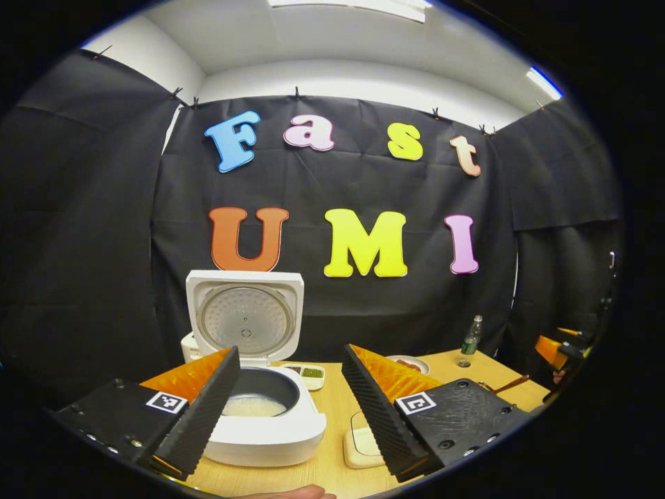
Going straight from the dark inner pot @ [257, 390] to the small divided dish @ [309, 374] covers 28.9 cm.
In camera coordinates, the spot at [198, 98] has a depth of 75.5 cm.
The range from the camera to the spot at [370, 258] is 88.0 cm.
